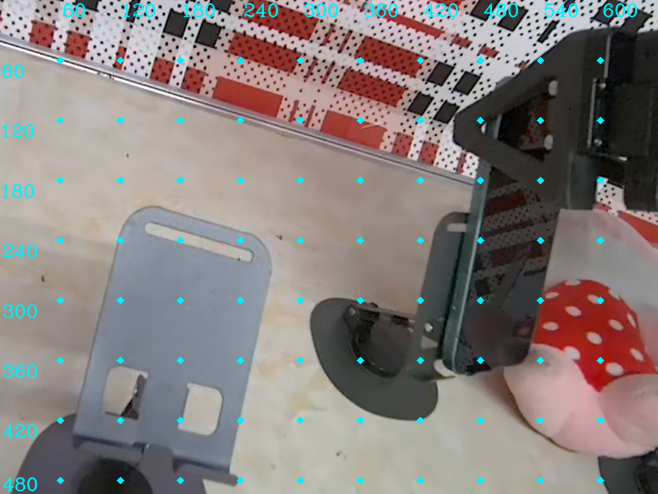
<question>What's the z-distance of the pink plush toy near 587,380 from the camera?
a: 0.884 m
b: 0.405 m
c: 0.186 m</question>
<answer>b</answer>
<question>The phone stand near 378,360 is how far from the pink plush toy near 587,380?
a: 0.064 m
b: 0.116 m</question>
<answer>b</answer>
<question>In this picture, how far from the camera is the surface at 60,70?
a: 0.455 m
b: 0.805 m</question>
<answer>a</answer>
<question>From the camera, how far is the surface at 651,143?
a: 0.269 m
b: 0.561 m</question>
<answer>a</answer>
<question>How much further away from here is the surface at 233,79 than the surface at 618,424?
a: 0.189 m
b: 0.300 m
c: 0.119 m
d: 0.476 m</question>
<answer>a</answer>
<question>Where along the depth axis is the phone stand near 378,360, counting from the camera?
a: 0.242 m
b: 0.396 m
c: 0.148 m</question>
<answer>b</answer>
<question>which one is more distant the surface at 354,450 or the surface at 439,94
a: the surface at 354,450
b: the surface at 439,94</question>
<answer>b</answer>
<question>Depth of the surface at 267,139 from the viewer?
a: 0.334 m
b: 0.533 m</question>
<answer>b</answer>
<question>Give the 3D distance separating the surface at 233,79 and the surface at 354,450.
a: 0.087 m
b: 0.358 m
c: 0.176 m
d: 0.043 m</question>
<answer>b</answer>
